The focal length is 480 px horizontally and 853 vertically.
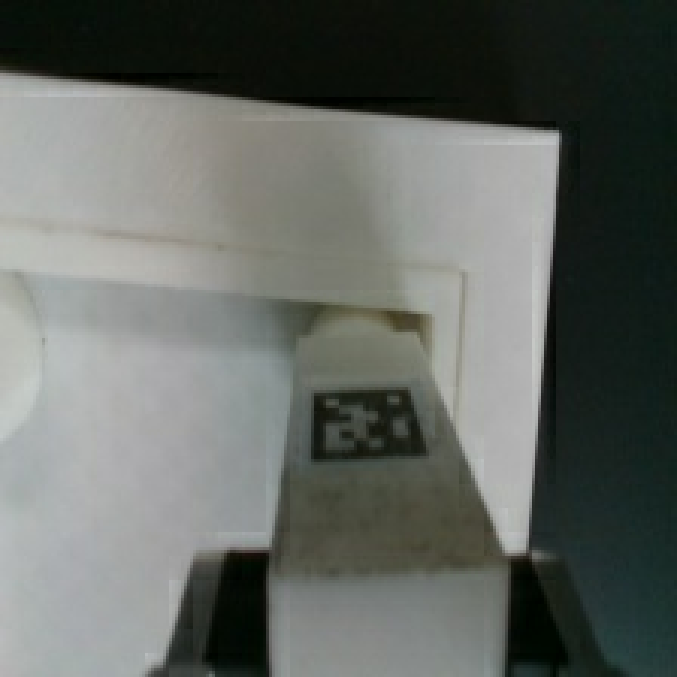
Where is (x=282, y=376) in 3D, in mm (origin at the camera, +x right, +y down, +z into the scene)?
(-19, 8, 150)

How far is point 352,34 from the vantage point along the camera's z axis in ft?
0.449

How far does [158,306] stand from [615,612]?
6.25 inches

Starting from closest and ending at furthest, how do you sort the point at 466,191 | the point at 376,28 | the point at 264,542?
the point at 466,191, the point at 376,28, the point at 264,542

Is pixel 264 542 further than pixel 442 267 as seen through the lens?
Yes

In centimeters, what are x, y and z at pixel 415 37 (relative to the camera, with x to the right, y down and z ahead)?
(2.1, -4.7, 13.7)

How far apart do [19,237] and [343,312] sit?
81 millimetres

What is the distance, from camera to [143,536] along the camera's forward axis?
0.519 ft

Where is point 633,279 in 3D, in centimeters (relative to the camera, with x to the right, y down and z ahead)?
(8.8, -0.9, 14.5)

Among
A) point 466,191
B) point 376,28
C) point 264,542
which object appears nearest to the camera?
point 466,191

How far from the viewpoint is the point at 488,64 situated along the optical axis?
0.137 meters

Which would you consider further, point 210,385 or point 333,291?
point 210,385

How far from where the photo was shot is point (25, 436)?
6.07 inches

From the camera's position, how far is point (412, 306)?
0.391 ft

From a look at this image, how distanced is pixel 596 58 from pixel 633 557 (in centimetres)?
9.1

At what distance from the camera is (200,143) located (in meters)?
0.114

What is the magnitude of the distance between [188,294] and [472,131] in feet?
0.287

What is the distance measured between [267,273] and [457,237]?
0.155 ft

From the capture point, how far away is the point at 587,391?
0.150m

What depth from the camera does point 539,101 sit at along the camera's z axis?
138 mm

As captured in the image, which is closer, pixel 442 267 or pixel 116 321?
pixel 442 267

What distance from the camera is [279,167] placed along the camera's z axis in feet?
0.377

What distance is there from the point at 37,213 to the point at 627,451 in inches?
6.81
